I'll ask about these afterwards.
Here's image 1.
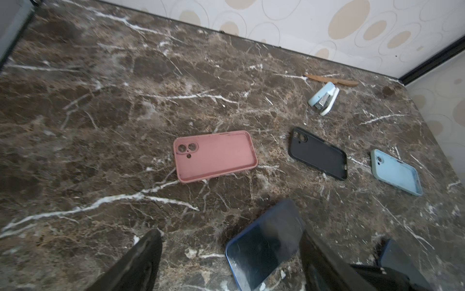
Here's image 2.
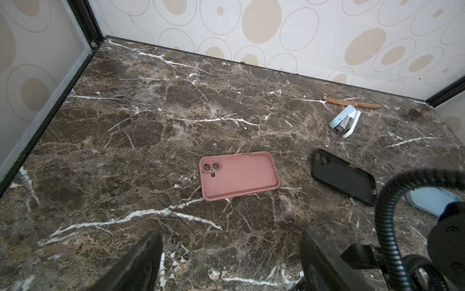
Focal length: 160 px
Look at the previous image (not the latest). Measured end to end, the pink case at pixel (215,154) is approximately 0.152 m.
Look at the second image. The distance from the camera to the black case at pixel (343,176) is 0.359 m.
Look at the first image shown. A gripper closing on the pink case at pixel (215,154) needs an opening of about 0.077 m.
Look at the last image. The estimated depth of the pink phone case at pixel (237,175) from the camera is 0.310 m.
